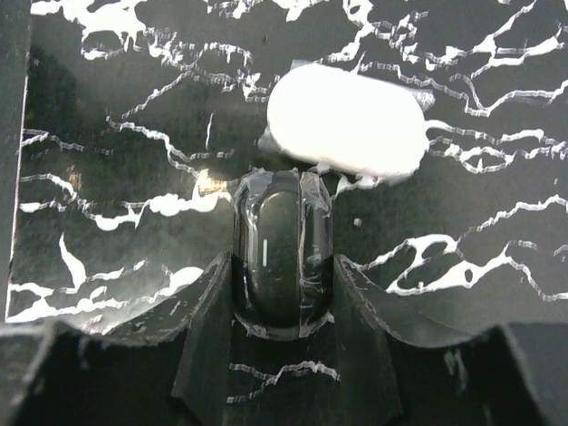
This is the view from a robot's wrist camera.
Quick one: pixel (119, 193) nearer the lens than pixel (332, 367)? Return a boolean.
false
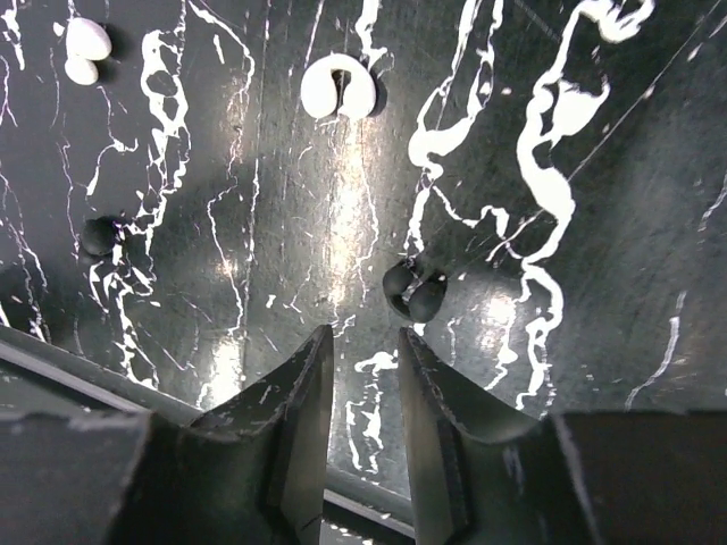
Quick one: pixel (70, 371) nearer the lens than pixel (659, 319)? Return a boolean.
false
